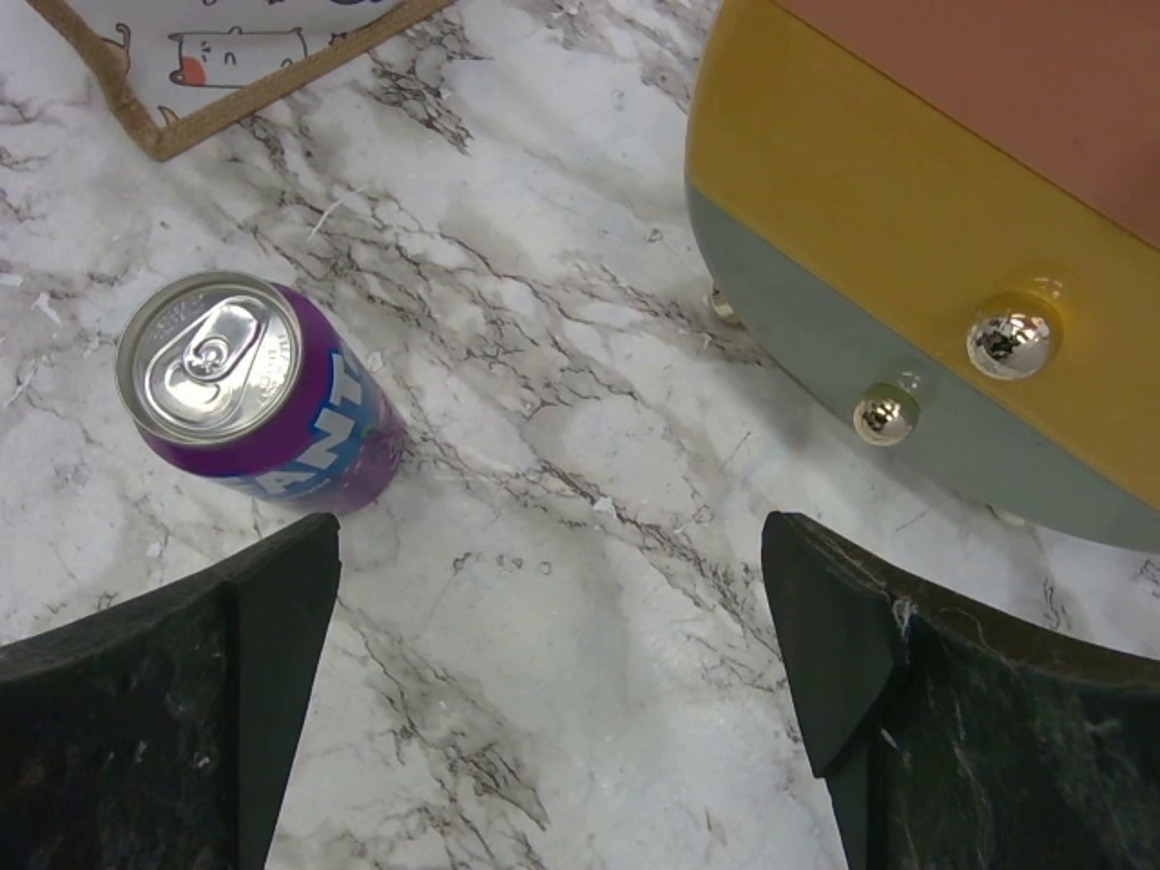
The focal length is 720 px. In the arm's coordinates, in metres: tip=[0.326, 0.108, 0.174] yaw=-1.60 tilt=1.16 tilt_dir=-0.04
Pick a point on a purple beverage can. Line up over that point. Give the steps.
Purple beverage can: at (243, 388)
Going straight down, the gripper lands at: (552, 586)
Offset right in the image ≈ -0.087 m
Offset up in the image ≈ 0.048 m
Image right, in the arm's axes = (cos(yaw), sin(yaw)) = (cos(-1.60), sin(-1.60)) = (-0.029, -1.000)
Image up, in the arm's axes = (-sin(yaw), cos(yaw)) = (1.000, -0.029)
Move = offset right × image right + offset up × image up = -0.087 × (-0.029, -1.000) + 0.048 × (1.000, -0.029) = (0.051, 0.086) m
Goal = tip + move = (0.326, 0.108) + (0.051, 0.086) = (0.377, 0.194) m
Distance to move = √(0.051² + 0.086²) = 0.100 m
Lined up to begin with (within 0.02 m)? 0.100 ≥ 0.02, so no
